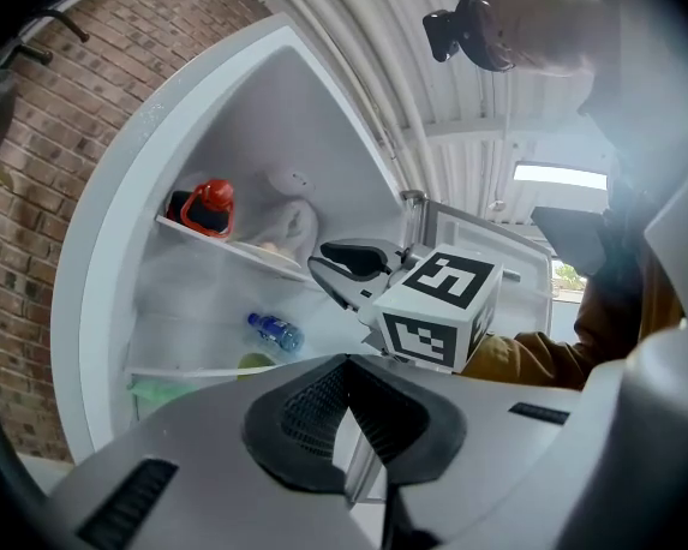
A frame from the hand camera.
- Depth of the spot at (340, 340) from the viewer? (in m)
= 0.449
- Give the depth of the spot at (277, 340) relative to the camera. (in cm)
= 45.8
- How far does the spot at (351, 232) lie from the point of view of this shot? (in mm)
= 503
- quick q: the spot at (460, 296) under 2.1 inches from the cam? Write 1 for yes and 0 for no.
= 0
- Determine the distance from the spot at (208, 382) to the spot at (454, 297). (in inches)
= 24.9
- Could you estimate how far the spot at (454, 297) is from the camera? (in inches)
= 4.0
